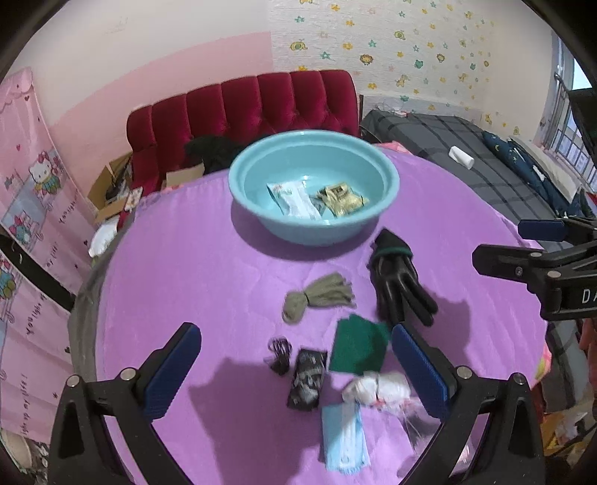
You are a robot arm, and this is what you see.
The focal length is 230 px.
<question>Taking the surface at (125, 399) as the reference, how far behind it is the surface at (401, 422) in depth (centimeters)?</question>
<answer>15.0</answer>
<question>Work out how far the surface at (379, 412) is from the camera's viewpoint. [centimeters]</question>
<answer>21.1</answer>
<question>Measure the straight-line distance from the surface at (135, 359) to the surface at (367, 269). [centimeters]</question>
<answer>36.9</answer>
